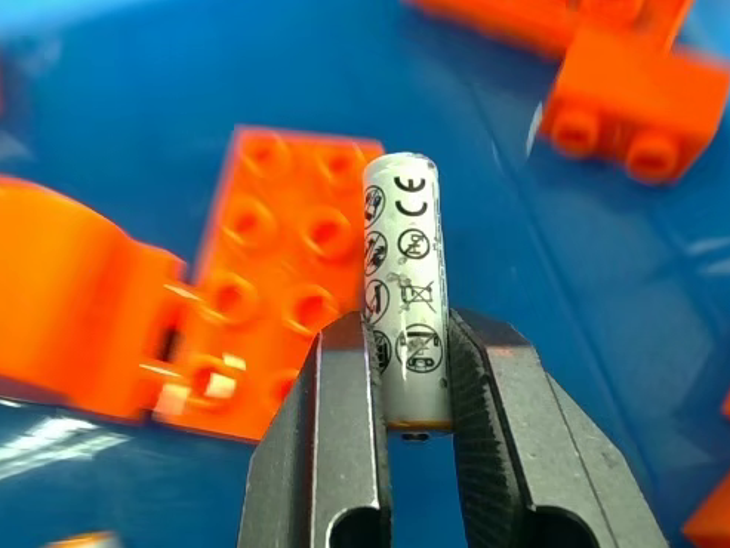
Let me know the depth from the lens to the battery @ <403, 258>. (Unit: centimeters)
Around 10.2 centimeters.
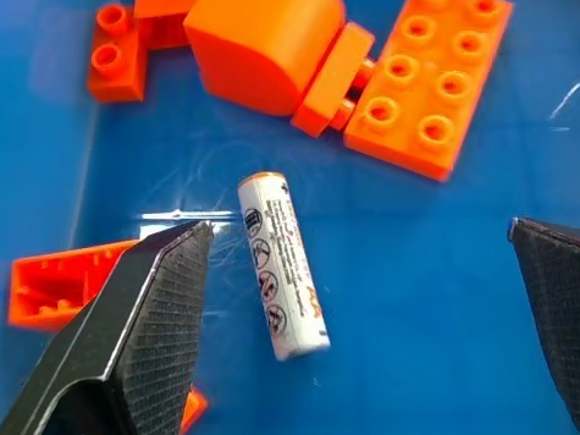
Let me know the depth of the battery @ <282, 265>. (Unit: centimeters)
Around 12.3 centimeters.
